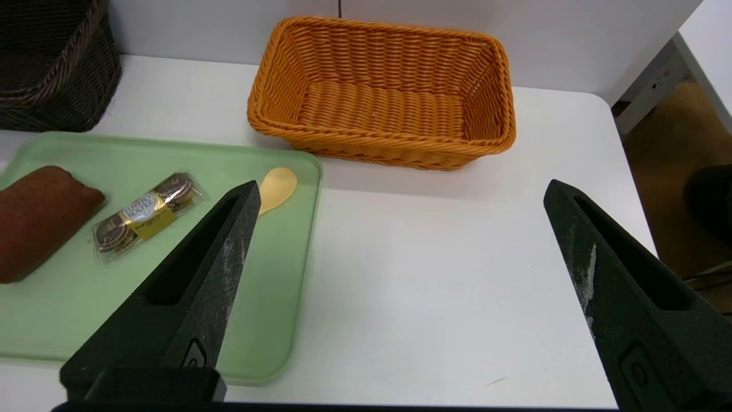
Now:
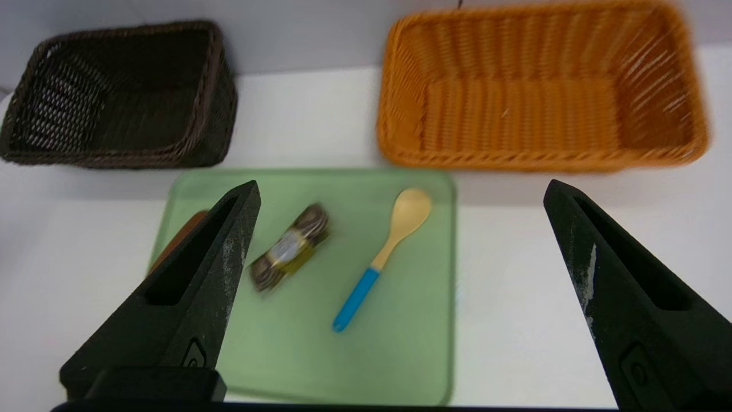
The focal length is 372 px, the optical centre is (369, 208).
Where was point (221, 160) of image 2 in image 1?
[90, 127]
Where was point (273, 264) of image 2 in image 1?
[123, 224]
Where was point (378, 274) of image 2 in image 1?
hidden
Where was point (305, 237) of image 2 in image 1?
[166, 202]
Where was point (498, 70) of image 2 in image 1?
[372, 79]
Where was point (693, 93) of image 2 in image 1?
[507, 103]
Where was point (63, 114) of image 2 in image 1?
out of view
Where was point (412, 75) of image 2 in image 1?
[294, 69]
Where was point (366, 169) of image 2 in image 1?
[238, 148]
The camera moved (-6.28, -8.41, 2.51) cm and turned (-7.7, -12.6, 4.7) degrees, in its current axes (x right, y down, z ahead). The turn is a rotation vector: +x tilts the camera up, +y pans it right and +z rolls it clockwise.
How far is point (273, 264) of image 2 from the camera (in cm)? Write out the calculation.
In image 1: (123, 224)
Lens distortion: small
Corrected for the turn = (123, 224) rotated by (7.7, 12.6, -4.7) degrees = (227, 190)
Shift in y = 190 - 264 = -74 px
Pixels from centre = 190 - 208 = -18 px
Depth = (focal length × move down - pixels from centre × move ahead) / shift = (372 × (-8.41) - (-18) × 2.51) / (-74) = (-3128.52 - (-45.18)) / (-74) = -3083.34 / (-74) = 41.7 cm
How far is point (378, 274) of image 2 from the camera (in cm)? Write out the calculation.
In image 1: hidden, so can't triangulate
Depth ≈ 41.5 cm
